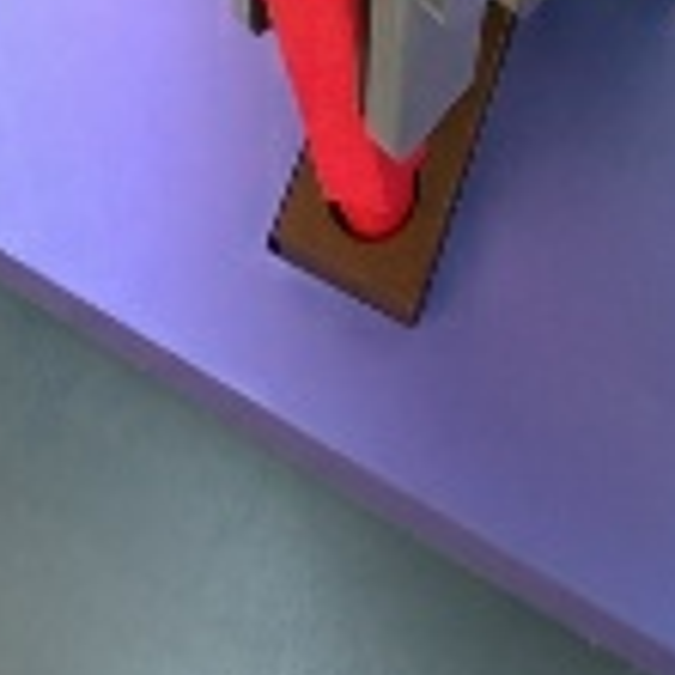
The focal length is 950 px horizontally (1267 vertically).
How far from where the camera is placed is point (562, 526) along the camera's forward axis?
18.2cm

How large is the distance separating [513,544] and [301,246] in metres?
0.059

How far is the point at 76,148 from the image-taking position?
207 millimetres

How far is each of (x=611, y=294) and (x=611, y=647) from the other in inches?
2.45

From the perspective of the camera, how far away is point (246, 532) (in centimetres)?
24.1

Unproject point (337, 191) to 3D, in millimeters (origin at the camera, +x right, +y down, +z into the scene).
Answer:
(0, -21, 177)

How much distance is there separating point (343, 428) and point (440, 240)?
34mm

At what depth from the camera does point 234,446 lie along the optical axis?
0.806 feet

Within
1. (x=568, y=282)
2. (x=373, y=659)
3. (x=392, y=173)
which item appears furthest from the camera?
(x=373, y=659)

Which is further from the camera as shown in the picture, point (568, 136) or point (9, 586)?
point (9, 586)

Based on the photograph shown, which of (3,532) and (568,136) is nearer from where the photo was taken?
(568,136)

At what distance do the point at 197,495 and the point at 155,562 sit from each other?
0.053 ft

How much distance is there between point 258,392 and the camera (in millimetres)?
192

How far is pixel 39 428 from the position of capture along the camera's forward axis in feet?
0.823

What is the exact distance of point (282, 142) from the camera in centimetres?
20.3

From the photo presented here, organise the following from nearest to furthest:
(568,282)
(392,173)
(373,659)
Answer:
(392,173)
(568,282)
(373,659)

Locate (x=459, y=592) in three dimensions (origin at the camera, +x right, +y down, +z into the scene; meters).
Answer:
(0.029, 0.046, 0.234)

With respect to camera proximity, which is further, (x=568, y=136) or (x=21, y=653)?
(x=21, y=653)

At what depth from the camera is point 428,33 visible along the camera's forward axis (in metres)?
0.131

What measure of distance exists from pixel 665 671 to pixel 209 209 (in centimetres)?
11.7

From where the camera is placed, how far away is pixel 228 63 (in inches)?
8.19

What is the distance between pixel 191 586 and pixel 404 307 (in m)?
0.089

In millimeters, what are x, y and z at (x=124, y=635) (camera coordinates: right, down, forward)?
(-53, 55, 239)
